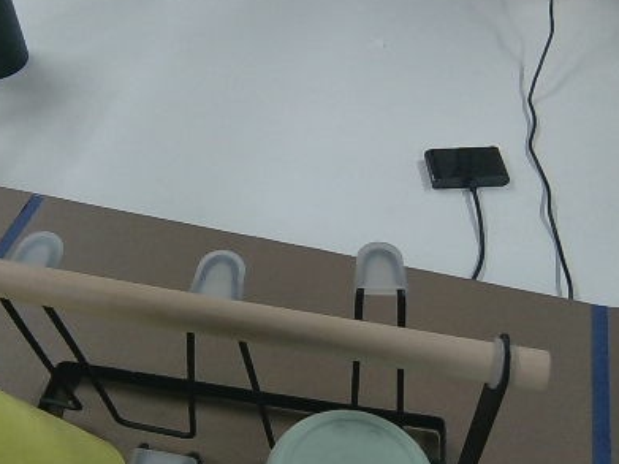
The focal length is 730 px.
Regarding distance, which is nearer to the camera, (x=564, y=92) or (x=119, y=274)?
(x=119, y=274)

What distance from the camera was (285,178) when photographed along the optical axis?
28.03 inches

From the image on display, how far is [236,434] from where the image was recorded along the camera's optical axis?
41.6cm

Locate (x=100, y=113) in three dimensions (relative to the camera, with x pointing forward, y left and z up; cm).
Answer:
(77.3, 21.9, 12.5)

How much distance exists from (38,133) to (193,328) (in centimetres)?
56.1

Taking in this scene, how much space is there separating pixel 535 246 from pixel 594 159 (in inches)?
5.67

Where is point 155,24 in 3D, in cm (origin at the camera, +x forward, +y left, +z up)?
(88.8, 18.5, 24.9)

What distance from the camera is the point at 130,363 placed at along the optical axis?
1.469ft

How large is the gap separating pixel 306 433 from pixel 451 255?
0.420 metres

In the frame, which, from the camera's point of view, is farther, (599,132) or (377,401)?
(599,132)

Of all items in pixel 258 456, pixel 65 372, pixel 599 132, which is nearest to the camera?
pixel 258 456

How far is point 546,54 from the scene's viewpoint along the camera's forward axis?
86.0 centimetres

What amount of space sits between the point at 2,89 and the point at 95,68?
0.102m

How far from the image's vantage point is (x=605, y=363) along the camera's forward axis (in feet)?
1.478

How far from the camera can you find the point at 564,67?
84.4cm

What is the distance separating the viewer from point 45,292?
265 mm

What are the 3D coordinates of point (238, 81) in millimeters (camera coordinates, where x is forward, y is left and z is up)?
(814, 79, 166)

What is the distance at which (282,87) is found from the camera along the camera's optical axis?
807 mm

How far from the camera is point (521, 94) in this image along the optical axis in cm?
80.8

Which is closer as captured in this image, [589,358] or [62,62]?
[589,358]

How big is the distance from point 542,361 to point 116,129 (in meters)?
0.603

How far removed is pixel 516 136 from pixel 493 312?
0.334 m

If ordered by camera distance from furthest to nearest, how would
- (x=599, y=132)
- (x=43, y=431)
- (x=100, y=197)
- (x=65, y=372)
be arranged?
(x=599, y=132)
(x=100, y=197)
(x=65, y=372)
(x=43, y=431)
